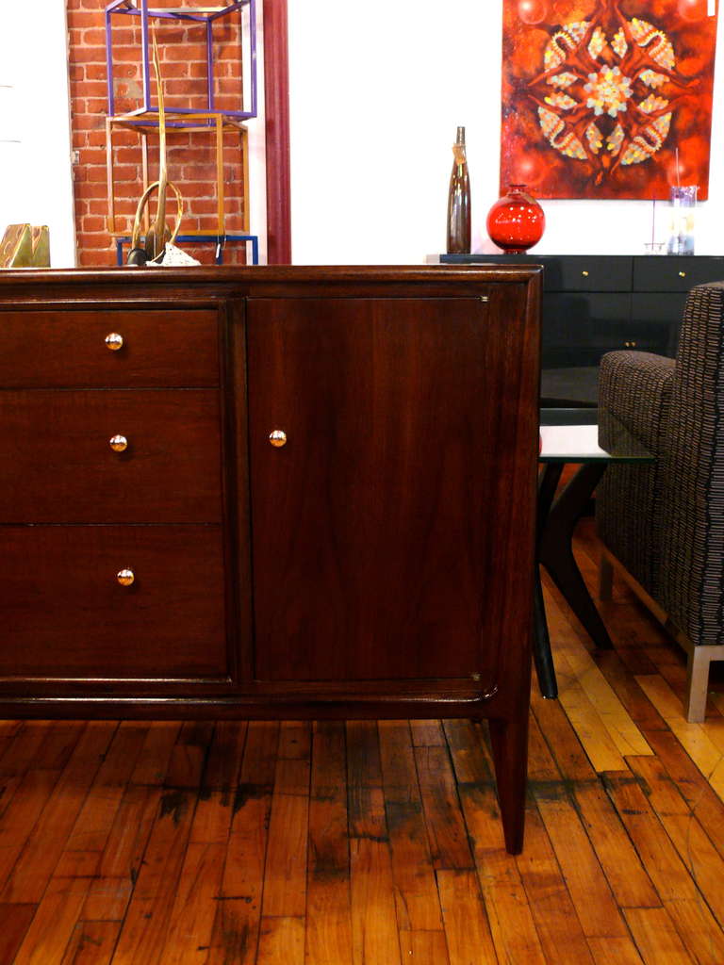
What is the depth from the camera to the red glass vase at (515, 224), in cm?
430.9
